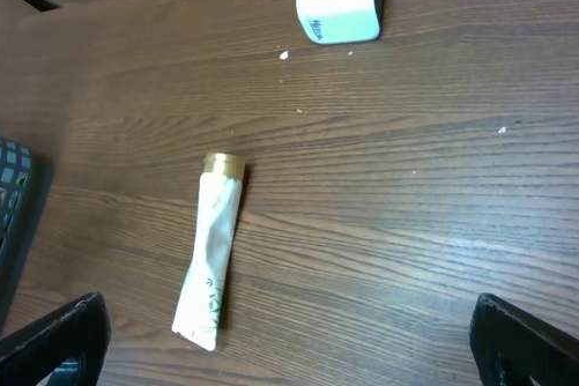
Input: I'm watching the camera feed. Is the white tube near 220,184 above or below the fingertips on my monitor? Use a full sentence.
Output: The white tube near 220,184 appears above the fingertips in the image.
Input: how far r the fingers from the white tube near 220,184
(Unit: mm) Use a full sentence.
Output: Right now, the white tube near 220,184 is 336 millimetres from the gripper tips.
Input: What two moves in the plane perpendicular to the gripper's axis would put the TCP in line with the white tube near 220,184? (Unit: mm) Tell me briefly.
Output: It's 78 millimetres left and 112 millimetres down.
